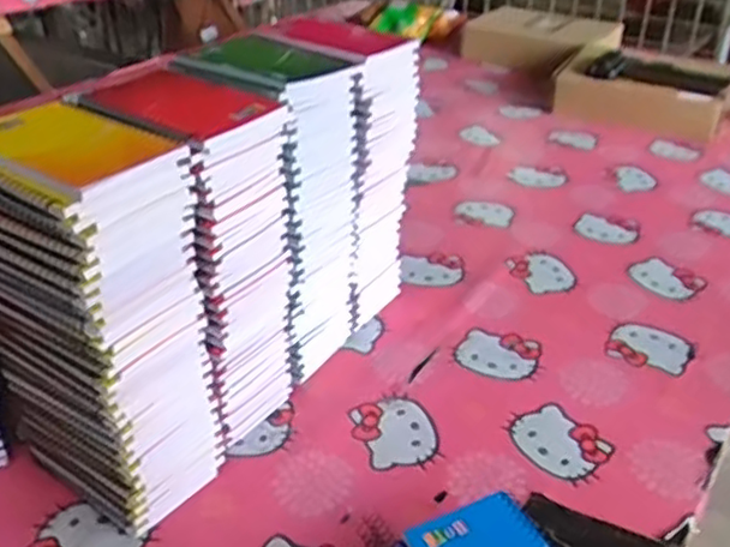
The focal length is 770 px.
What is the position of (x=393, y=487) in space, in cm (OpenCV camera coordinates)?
(2.3, 17.3, 62.0)

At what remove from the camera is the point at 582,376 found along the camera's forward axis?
2.440 ft

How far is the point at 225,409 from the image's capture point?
629 mm

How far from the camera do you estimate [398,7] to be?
1.741 m

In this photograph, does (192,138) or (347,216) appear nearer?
(192,138)

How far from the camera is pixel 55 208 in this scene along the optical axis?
1.411ft

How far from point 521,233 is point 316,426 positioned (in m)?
0.477

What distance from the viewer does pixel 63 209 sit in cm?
42.8

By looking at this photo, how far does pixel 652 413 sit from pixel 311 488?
322 millimetres

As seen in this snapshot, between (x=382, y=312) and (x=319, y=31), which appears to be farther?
(x=382, y=312)

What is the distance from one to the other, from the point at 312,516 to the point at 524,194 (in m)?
0.629

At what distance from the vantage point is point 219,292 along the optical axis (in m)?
0.569

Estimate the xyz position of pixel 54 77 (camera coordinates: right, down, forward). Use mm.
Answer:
(-1051, -665, 2599)

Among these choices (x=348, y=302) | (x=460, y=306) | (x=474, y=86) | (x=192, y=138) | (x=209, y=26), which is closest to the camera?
(x=192, y=138)

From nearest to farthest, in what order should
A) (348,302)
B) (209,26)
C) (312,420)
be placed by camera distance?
(312,420)
(348,302)
(209,26)

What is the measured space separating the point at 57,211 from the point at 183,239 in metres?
0.104

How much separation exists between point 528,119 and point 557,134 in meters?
0.062

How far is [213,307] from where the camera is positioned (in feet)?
1.873

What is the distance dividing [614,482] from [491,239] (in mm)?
448

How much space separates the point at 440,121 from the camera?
136.7 cm

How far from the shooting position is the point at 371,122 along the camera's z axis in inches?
26.43

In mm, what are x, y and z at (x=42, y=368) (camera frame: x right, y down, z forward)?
(-229, 68, 545)

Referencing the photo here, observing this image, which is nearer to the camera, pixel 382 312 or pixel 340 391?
pixel 340 391
